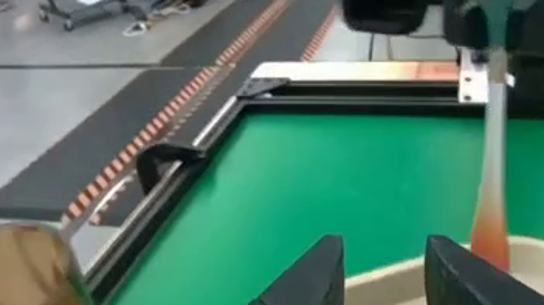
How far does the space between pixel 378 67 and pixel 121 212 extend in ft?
4.927

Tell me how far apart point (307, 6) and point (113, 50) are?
1.433 m

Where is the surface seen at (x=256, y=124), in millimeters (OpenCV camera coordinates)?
(-18, -36, 658)

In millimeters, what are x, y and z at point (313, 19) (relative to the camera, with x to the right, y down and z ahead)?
(307, -944, 3585)

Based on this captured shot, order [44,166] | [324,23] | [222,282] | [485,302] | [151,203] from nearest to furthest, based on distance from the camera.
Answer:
1. [485,302]
2. [222,282]
3. [151,203]
4. [44,166]
5. [324,23]

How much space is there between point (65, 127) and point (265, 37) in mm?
1359

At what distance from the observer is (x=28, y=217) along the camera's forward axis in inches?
82.28

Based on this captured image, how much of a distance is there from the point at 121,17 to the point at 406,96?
4112 mm

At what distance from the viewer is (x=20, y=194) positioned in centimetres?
225.6

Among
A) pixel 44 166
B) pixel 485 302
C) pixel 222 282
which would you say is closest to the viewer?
pixel 485 302

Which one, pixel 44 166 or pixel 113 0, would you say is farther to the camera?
pixel 113 0

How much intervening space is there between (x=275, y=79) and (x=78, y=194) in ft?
5.444

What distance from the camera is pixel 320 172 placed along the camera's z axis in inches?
21.32

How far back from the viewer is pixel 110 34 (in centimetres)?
394.9

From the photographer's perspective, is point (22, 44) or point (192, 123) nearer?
point (192, 123)

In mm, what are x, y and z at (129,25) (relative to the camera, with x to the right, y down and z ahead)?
(-1093, -989, 4126)

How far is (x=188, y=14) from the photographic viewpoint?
162.24 inches

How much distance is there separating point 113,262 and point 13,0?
5.564m

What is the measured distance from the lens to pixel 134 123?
2.644 metres

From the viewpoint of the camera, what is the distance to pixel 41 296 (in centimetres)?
27.0

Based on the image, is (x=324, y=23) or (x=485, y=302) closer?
(x=485, y=302)

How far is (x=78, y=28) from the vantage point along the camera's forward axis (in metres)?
4.236

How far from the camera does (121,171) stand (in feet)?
7.411
